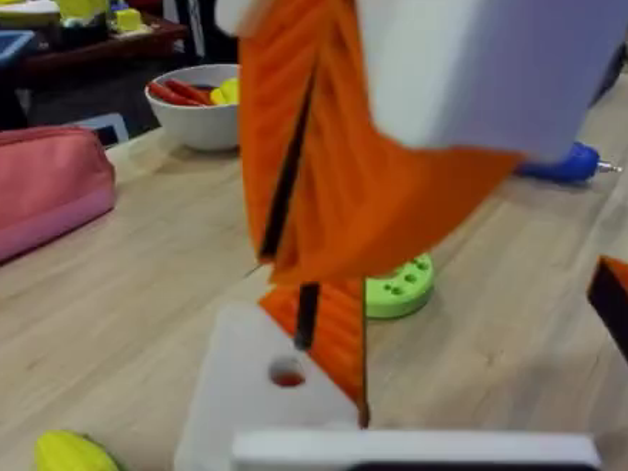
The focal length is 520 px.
From where the picture was taken, the yellow corn vegetable at pixel (80, 467) is about 0.285 metres away.
Depth comparison of the surface at (237, 154) and the white holder at pixel (257, 398): the farther is the surface at (237, 154).
From the lens, the surface at (590, 336) is about 0.376 metres away.
The Euclidean distance from the white holder at pixel (257, 398) to the yellow corn vegetable at pixel (80, 467) measures 0.220 metres.
distance from the surface at (34, 24) to the surface at (269, 256) is roughly 1.611 metres
The depth of the surface at (527, 309) is 0.402 metres.
